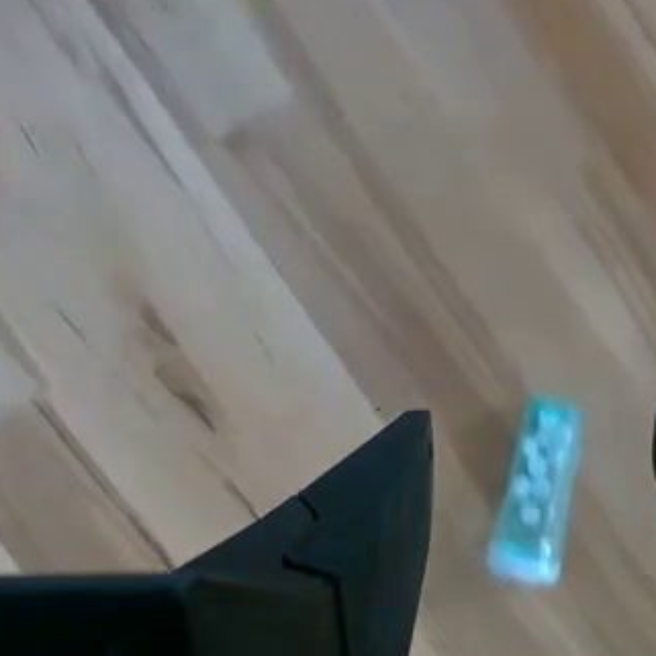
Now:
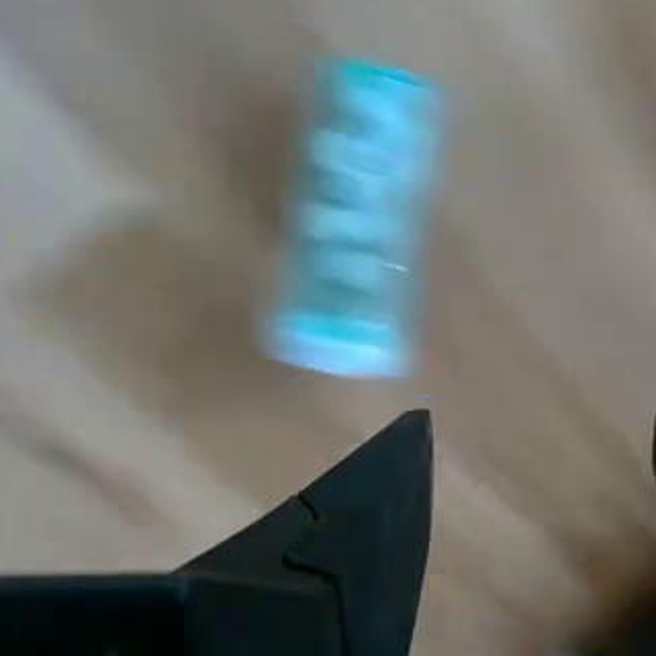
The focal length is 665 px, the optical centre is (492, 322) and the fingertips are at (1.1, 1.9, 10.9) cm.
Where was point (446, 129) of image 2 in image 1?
[586, 431]
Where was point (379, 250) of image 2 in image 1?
[543, 503]
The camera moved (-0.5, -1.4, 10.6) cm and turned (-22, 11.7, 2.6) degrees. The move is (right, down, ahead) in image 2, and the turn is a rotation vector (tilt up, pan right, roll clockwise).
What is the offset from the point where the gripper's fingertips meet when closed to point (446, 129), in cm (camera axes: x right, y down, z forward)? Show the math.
Match in image 1: (586, 431)
Lens distortion: small
With the camera's turn undone = (586, 431) rotated by (22, -11.7, -2.6) degrees = (447, 170)
Disparity in y = 170 - 129 = 41 px
Pixels from centre = 170 - 322 = -152 px
Depth = (focal length · move down - pixels from centre · move ahead) / disparity = (665 · (-1.4) - (-152) · 10.6) / 41 = (-931 - (-1611.2)) / 41 = 680.2 / 41 = 16.6 cm
Right of the camera = (x - centre x) · depth / focal length = (446 - 492) · 16.6 / 665 = -1.1 cm
Down from the camera = (y - centre y) · depth / focal length = (129 - 322) · 16.6 / 665 = -4.8 cm
From the fingertips = (right, down, depth) - fingertips = (-1.1, -4.8, 16.6) - (1.1, 1.9, 10.9) = (-2.2, -6.7, 5.7) cm
If I closed now, would that point be between the fingertips? no
